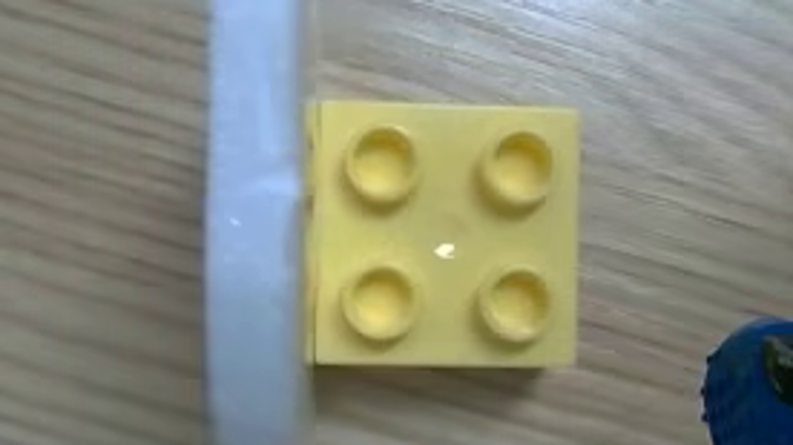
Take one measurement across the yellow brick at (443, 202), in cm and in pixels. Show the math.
Real size: about 3.3 cm
Edge pixels: (441, 366), (445, 105)
Size in pixels = sqrt((445 - 441)^2 + (366 - 105)^2) = 261 px
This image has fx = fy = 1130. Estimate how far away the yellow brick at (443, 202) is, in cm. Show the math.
Distance = focal length * real size / size in pixels = 1130 * 3.3 / 261 = 14.3 cm
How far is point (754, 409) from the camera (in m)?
0.116
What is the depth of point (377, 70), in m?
0.161
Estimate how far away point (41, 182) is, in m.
0.160
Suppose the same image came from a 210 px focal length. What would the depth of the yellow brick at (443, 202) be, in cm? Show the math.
Distance = focal length * real size / size in pixels = 210 * 3.3 / 261 = 2.7 cm
